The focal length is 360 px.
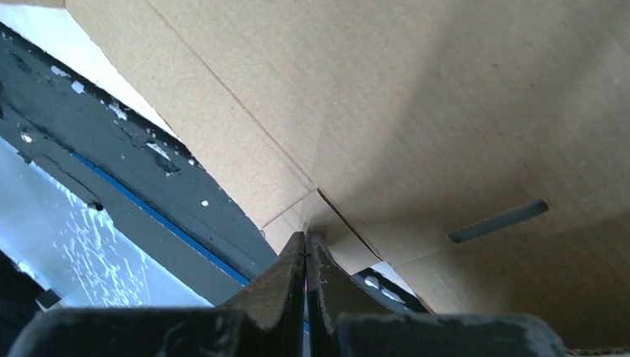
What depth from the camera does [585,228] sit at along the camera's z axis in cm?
8.8

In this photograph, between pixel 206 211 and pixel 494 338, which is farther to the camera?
pixel 206 211

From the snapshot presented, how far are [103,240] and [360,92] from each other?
0.281 metres

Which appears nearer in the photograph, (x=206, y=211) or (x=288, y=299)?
(x=288, y=299)

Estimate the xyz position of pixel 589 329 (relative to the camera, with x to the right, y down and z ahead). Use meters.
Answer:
(0.079, 0.043, 0.101)

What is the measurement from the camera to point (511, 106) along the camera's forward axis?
8.4 cm

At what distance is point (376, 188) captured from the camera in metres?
0.117

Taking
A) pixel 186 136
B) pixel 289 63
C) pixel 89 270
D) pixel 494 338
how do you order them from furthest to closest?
pixel 89 270 > pixel 186 136 > pixel 289 63 > pixel 494 338

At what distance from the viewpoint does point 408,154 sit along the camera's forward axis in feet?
0.344

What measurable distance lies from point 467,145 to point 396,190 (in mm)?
27

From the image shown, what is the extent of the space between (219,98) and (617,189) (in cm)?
12.2

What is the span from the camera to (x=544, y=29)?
0.073 meters

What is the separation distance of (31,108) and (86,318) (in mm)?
274

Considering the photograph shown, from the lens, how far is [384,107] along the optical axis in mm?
102

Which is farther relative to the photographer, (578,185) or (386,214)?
(386,214)

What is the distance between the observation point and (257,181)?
0.488ft

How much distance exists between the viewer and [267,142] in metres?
0.134

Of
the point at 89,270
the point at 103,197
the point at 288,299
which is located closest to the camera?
the point at 288,299

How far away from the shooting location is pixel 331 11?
96 mm

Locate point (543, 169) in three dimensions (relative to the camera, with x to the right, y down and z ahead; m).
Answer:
(0.056, -0.002, 0.087)

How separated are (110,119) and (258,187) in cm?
10.5

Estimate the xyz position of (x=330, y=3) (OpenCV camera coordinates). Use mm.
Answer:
(4, -46, 95)
